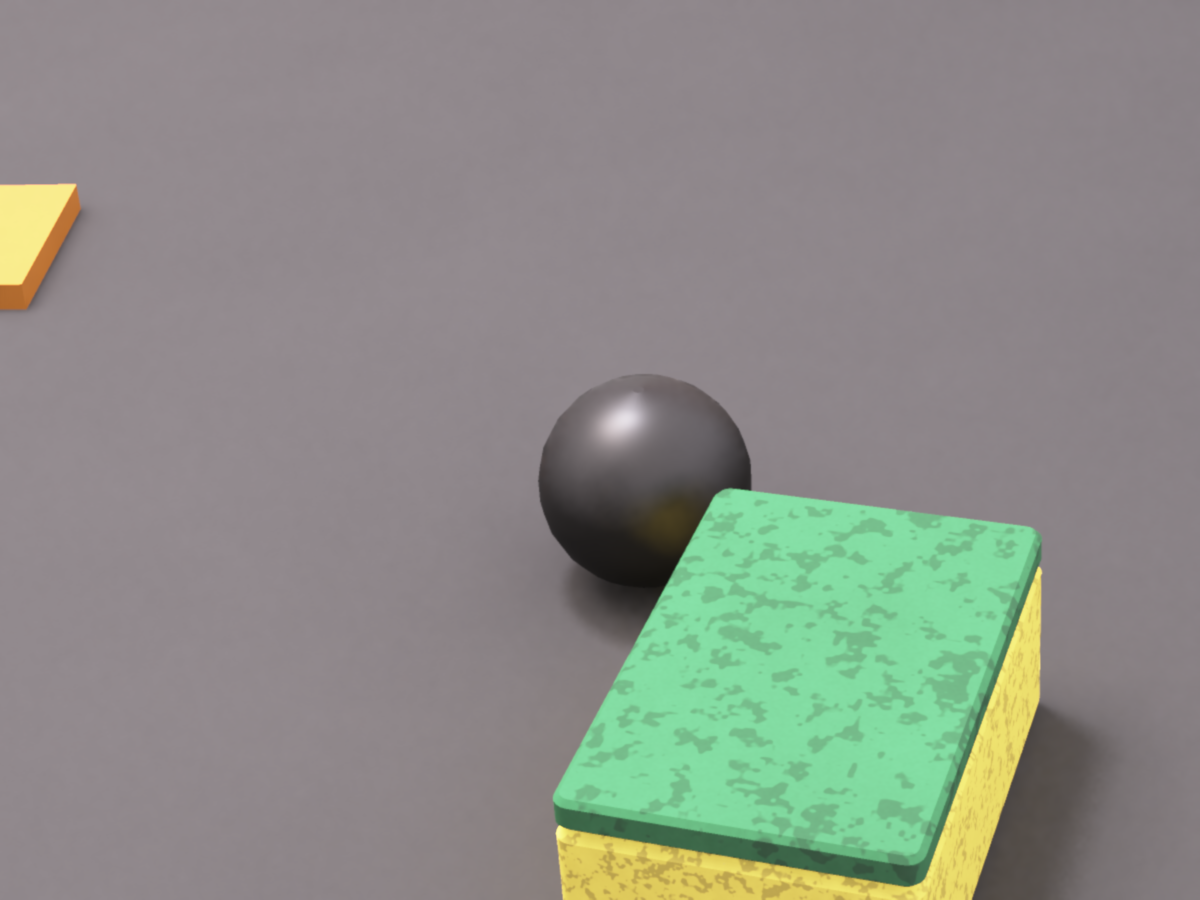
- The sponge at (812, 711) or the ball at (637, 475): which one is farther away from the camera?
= ball
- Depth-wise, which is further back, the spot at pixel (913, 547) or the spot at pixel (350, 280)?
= spot at pixel (350, 280)
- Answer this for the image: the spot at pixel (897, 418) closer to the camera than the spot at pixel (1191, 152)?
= yes
